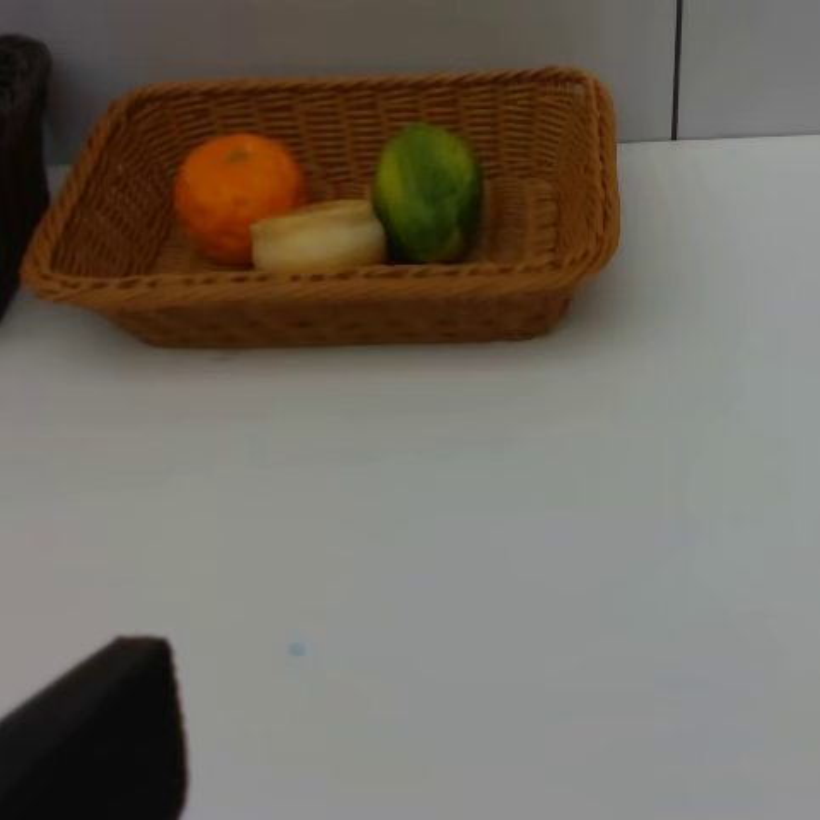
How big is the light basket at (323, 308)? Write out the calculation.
Actual span: about 30.1 cm
Edges: (39, 224), (619, 200)
Span in pixels = sqrt((619 - 39)^2 + (224 - 200)^2) = 580 px
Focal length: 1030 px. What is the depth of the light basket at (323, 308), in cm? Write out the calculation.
Depth = focal length * actual span / span in pixels = 1030 * 30.1 / 580 = 53.5 cm
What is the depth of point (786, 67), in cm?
65.4
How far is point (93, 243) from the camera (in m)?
0.560
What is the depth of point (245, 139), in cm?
58.7
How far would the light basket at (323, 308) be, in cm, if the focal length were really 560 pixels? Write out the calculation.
Depth = focal length * actual span / span in pixels = 560 * 30.1 / 580 = 29.1 cm
